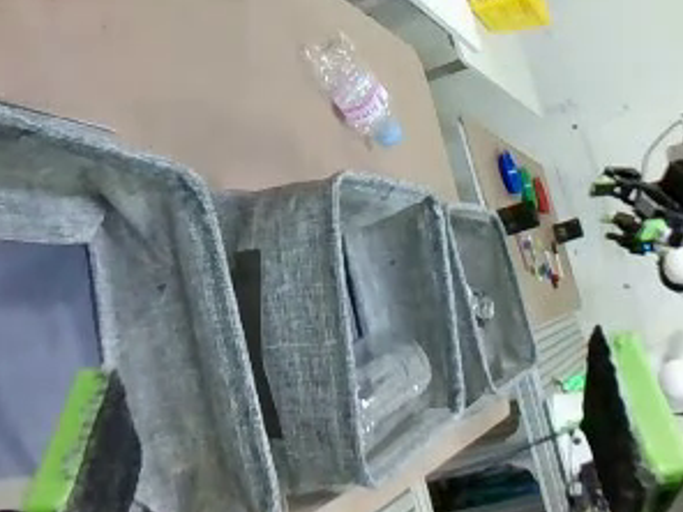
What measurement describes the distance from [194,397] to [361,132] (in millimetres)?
532

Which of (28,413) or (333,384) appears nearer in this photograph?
(28,413)

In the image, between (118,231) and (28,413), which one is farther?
(118,231)

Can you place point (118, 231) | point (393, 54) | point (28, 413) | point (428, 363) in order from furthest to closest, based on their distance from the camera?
point (393, 54) > point (428, 363) > point (118, 231) > point (28, 413)

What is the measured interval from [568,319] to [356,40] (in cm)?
189.2

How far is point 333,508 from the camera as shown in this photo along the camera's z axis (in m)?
0.689

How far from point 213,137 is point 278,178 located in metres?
0.099

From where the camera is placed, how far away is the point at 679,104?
3.486m

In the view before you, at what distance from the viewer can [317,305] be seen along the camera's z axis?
1.786 ft

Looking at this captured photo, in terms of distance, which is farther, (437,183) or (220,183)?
(437,183)

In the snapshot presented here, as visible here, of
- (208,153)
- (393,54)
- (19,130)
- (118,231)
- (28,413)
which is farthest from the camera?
(393,54)

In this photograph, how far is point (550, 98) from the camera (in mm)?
3715

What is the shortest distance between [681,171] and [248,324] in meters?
0.704

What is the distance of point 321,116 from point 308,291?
374mm

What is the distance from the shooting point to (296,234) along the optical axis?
547mm

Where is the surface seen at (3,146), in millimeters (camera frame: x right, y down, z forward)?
(-165, -51, 382)

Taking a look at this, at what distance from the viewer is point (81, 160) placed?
0.431m

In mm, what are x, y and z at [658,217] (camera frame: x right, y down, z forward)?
(415, -42, 1041)

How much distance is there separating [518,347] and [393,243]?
1.323 ft

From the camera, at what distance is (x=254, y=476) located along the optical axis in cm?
47.1

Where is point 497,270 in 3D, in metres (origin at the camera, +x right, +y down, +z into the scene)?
(0.217, 0.023, 1.154)

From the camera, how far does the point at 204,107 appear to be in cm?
66.0

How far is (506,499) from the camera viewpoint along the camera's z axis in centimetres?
248.8
